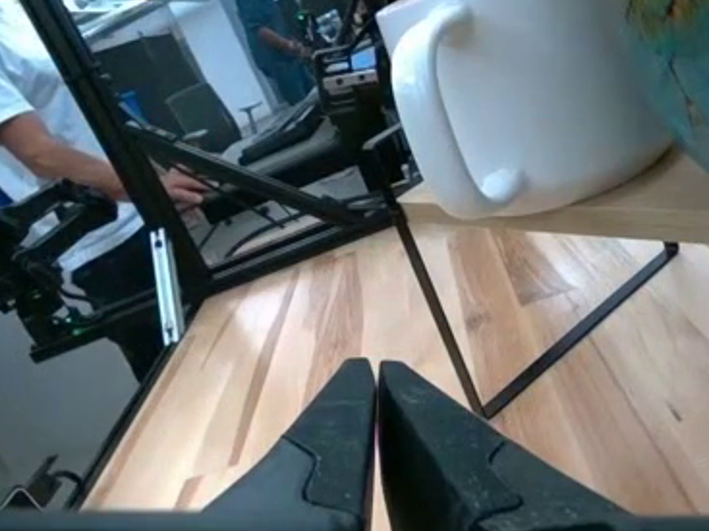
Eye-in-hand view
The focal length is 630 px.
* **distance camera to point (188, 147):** 31.2 inches
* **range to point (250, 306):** 29.9 inches
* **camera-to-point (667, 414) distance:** 12.3 inches
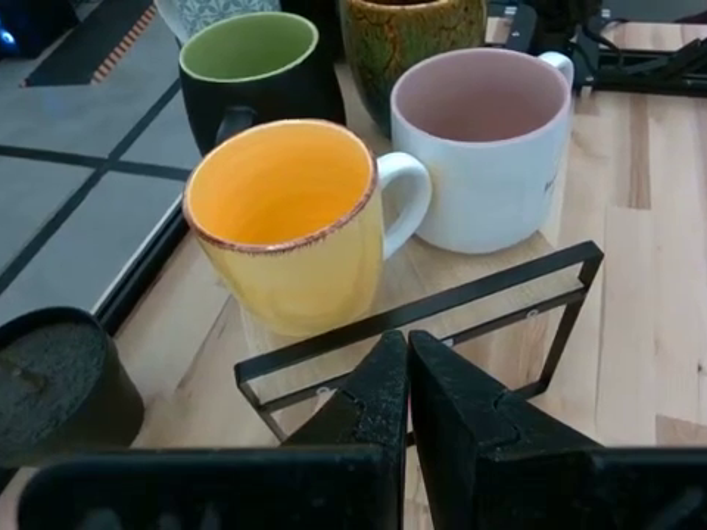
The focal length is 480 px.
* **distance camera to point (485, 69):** 11.5 inches
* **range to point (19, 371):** 14.0 inches
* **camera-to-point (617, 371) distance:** 15.7 inches
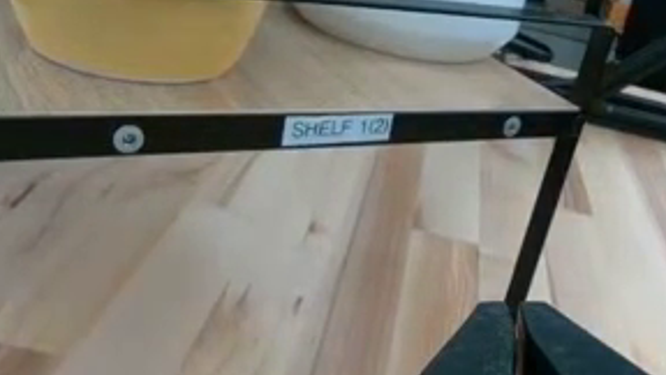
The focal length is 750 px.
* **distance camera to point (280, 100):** 9.3 inches
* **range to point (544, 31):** 11.3 inches
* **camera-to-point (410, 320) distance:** 16.6 inches
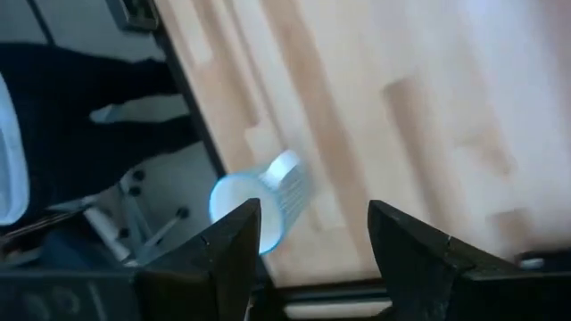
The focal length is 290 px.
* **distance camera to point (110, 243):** 54.6 inches
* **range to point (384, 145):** 11.3 inches
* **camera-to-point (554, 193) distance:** 9.5 inches
